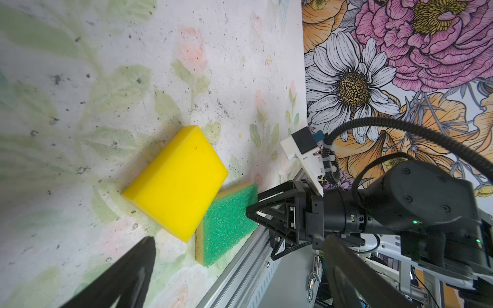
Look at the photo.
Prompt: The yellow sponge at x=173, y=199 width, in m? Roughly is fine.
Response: 0.08

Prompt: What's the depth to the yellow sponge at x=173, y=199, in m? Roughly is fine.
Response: 0.15

